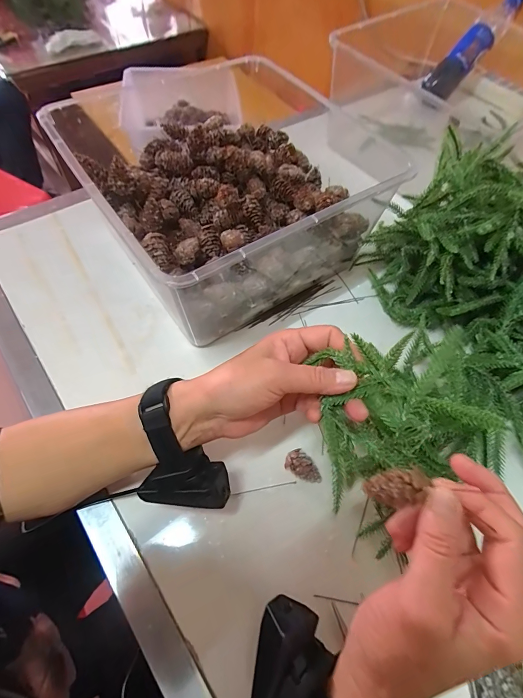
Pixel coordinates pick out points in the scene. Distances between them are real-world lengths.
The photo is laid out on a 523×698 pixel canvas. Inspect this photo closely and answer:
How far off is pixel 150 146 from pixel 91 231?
14.3 cm

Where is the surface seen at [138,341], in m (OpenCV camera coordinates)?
(-0.143, -0.008, 0.397)

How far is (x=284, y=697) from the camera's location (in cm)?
19.3

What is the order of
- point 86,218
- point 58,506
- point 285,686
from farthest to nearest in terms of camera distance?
1. point 86,218
2. point 58,506
3. point 285,686

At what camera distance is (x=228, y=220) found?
37.8 centimetres

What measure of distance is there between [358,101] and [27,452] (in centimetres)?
82.6

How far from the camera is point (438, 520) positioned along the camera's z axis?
18.3 centimetres

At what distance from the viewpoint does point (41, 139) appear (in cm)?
135.5

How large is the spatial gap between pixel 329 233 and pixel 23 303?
1.202ft

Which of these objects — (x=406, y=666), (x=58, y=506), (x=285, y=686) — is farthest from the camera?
(x=58, y=506)

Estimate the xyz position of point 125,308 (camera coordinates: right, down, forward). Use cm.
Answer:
(-16.4, -4.9, 41.2)

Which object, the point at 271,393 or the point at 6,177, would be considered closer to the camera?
the point at 271,393

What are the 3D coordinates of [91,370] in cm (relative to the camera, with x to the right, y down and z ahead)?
(-18.8, 2.3, 37.7)

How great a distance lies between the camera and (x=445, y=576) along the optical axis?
0.545 feet

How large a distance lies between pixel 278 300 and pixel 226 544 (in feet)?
0.86

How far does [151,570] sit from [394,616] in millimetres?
205

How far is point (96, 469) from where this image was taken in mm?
273

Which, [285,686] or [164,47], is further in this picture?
[164,47]

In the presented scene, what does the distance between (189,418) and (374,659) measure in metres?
0.17

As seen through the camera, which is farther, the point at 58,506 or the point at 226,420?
the point at 58,506

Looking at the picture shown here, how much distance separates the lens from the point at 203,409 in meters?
0.25

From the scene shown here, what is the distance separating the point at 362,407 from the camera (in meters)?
0.25

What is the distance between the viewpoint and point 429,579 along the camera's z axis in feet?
0.55
